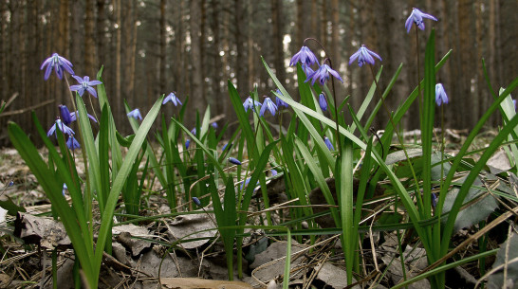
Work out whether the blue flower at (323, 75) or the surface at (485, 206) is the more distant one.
The blue flower at (323, 75), I'd say.

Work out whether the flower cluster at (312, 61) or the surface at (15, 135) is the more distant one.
The flower cluster at (312, 61), I'd say.

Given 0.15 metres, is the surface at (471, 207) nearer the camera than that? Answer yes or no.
No

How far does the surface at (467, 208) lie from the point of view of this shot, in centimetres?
Somewhere near 30.6 centimetres.

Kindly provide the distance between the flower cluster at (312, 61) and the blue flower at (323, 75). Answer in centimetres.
3.1 centimetres or so.

